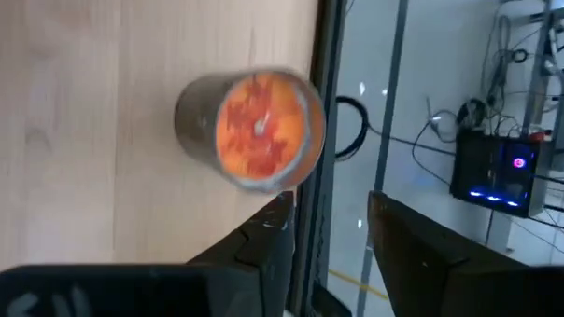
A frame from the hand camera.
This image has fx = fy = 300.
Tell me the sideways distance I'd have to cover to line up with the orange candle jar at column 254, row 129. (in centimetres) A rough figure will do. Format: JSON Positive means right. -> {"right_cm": -4}
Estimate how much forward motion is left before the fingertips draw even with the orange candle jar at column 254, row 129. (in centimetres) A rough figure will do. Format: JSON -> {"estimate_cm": 8}
